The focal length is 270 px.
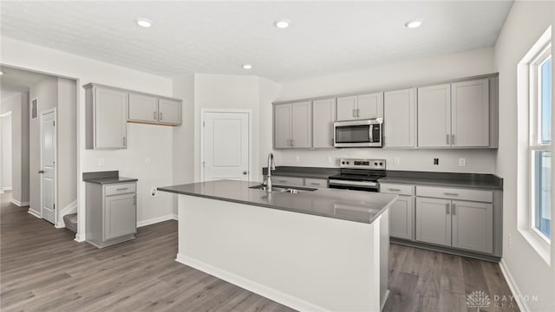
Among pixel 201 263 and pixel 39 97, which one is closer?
pixel 201 263

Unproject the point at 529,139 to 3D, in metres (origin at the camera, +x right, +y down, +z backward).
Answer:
(2.17, -0.15, -2.33)

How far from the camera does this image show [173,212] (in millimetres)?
5184

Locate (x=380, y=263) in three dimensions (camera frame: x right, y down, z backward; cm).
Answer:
(79, 83, -209)

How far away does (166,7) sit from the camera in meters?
2.57

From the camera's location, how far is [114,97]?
4.09 meters

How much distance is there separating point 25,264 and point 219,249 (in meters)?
2.36

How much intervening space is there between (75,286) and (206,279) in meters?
1.26

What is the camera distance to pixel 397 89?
157 inches

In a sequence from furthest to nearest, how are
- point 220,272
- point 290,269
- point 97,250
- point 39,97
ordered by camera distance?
point 39,97 > point 97,250 > point 220,272 > point 290,269

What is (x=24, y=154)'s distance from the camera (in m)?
6.28

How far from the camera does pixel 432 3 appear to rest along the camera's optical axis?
2.51m

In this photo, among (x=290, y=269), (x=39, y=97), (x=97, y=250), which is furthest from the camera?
(x=39, y=97)

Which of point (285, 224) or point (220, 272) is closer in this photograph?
point (285, 224)

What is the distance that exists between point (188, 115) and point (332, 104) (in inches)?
100

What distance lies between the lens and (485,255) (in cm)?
319

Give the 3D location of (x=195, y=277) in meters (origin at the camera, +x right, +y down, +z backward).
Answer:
(-0.85, 1.26, -2.80)

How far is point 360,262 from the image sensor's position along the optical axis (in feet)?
6.47

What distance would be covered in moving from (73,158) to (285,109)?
379 cm

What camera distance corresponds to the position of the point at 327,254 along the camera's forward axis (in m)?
2.12

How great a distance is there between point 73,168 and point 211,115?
8.27 ft

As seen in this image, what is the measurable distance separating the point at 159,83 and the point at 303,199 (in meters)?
3.90

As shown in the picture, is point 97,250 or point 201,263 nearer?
point 201,263
